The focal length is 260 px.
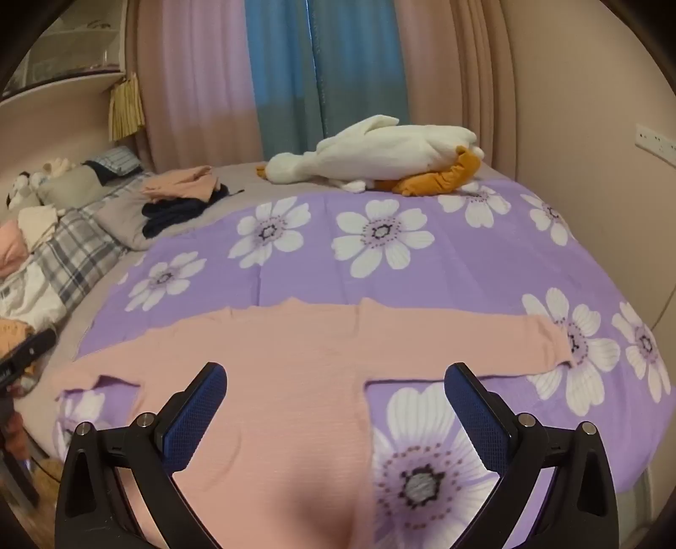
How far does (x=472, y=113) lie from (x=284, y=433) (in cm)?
159.7

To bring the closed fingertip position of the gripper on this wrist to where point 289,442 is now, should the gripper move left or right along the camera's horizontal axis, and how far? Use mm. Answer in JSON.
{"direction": "left", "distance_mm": 56}

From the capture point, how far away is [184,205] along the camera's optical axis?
0.723 meters

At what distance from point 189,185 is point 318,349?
73.3 centimetres

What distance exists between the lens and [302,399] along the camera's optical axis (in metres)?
0.307

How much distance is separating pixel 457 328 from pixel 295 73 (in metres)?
1.435

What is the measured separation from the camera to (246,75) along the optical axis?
1010mm

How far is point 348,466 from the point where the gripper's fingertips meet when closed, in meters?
0.185

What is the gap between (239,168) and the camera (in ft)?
3.900

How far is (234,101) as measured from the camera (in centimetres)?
110.6

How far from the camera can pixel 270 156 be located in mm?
1312

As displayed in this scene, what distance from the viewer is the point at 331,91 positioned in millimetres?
1056

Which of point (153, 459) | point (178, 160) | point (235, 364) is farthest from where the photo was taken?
point (178, 160)

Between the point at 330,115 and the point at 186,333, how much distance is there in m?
1.257

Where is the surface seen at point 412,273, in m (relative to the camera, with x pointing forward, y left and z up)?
(0.472, -0.141, 0.031)

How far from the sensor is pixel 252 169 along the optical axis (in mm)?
1142

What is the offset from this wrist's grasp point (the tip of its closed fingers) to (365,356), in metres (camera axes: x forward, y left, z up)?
(0.215, -0.038, -0.053)

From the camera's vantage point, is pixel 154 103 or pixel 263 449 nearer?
pixel 263 449

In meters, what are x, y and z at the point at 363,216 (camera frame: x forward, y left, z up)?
(0.623, -0.067, 0.184)

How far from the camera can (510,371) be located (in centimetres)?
28.9

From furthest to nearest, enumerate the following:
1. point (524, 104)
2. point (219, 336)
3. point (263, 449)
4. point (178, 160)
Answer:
point (178, 160) → point (524, 104) → point (219, 336) → point (263, 449)

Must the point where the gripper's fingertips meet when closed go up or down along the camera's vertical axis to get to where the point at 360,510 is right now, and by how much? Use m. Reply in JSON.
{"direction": "down", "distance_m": 0.183}

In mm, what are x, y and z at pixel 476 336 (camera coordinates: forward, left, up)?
(348, -210, -69)

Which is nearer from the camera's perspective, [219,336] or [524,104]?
[219,336]

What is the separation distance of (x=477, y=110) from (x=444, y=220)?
105.3 cm

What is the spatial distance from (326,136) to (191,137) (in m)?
0.832

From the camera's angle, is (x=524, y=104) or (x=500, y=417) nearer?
(x=500, y=417)
